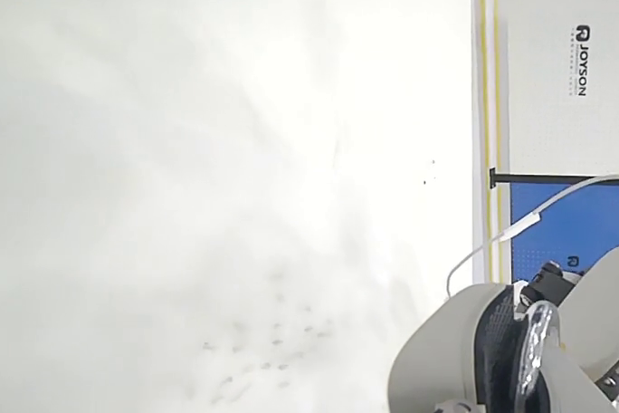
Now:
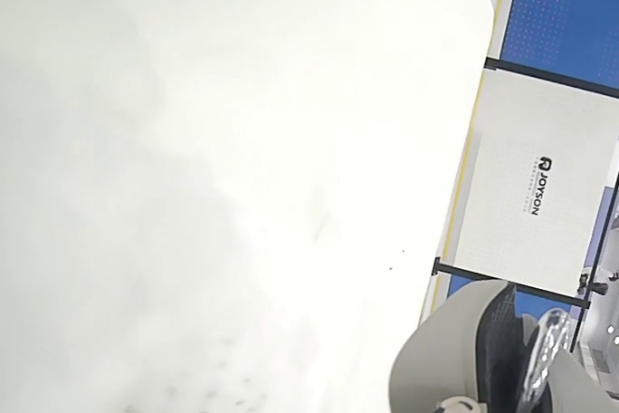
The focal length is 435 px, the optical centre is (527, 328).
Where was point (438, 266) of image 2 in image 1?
[495, 177]
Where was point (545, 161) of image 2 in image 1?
[582, 30]
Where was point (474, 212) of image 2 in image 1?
[518, 110]
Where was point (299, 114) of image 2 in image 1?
[269, 38]
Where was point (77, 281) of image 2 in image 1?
[114, 243]
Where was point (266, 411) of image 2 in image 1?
[336, 335]
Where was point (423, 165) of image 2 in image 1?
[428, 63]
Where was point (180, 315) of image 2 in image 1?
[221, 259]
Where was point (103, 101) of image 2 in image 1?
[74, 76]
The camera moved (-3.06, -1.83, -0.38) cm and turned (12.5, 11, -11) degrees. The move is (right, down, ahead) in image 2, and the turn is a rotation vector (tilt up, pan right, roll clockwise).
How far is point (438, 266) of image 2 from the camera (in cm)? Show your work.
Same point in image 1: (495, 177)
Lens distortion: small
With the camera's turn undone = (495, 177) rotated by (-12.5, -11, 11) degrees = (433, 263)
Shift in x = 433 - 438 = -5 px, too small to triangulate
Depth by eye: about 305.7 cm
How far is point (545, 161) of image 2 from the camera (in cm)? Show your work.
Same point in image 1: (582, 30)
Lens distortion: too large to triangulate
Depth by eye: about 276.8 cm
